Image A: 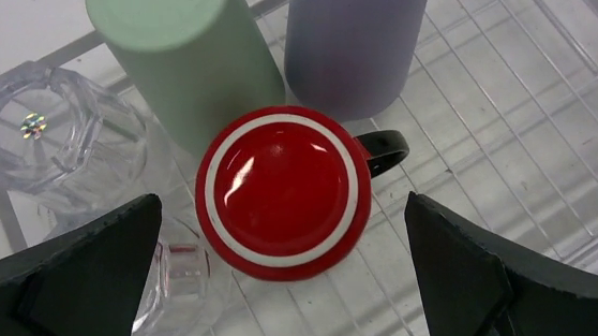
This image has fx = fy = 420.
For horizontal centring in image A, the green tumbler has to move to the right.
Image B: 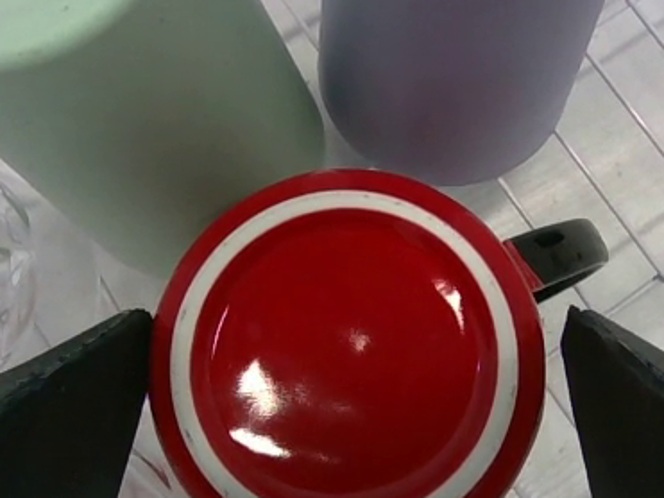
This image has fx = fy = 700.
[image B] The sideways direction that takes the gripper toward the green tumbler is left.
